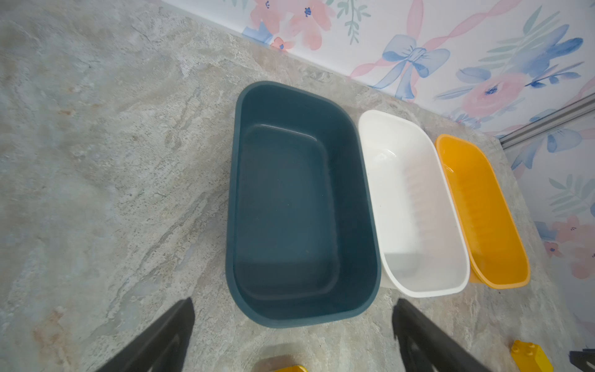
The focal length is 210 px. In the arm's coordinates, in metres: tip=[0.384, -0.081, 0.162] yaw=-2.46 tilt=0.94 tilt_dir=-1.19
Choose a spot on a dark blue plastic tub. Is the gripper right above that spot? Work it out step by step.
Dark blue plastic tub: at (302, 261)
Spot straight below the gripper: (250, 301)
Error right in the image ≈ 0.075 m
Error up in the image ≈ 0.037 m
Image right, in the arm's axes = (cos(yaw), sin(yaw)) = (cos(-2.46), sin(-2.46)) = (-0.777, -0.630)
Image up, in the arm's axes = (-sin(yaw), cos(yaw)) = (0.630, -0.777)
Move = error right · image right + error up · image up = 0.075 · (-0.777, -0.630) + 0.037 · (0.630, -0.777) = (-0.035, -0.076) m
New position = tip + move = (0.384, -0.081) + (-0.035, -0.076) = (0.349, -0.157) m
Distance to move = √((-0.035)² + (-0.076)²) = 0.084 m
Lined up (within 0.02 m)? 0.084 ≥ 0.02, so no
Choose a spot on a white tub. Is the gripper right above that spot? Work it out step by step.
White tub: at (424, 256)
Spot straight below the gripper: (250, 301)
Error right in the image ≈ 0.291 m
Error up in the image ≈ 0.050 m
Image right, in the arm's axes = (cos(yaw), sin(yaw)) = (cos(-2.46), sin(-2.46)) = (-0.777, -0.630)
Image up, in the arm's axes = (-sin(yaw), cos(yaw)) = (0.630, -0.777)
Move = error right · image right + error up · image up = 0.291 · (-0.777, -0.630) + 0.050 · (0.630, -0.777) = (-0.195, -0.222) m
New position = tip + move = (0.384, -0.081) + (-0.195, -0.222) = (0.189, -0.303) m
Distance to move = √((-0.195)² + (-0.222)²) = 0.295 m
Lined up (within 0.02 m)? 0.295 ≥ 0.02, so no
